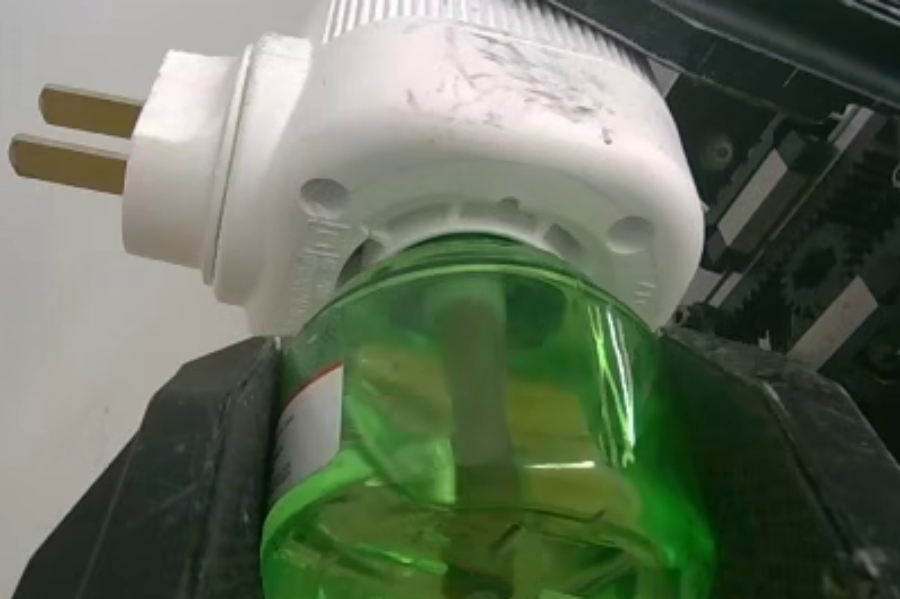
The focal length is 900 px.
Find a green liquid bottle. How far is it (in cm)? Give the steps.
Location: (485, 523)
Endpoints: (277, 461), (686, 461)
Size in the image = 686 - 277 = 409 px
Physical size ~ 3.5 cm
Depth = focal length * physical size / size in the image = 900 * 3.5 / 409 = 7.7 cm
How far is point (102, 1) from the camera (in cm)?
27.0
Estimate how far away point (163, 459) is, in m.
0.070
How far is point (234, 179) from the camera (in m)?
0.098
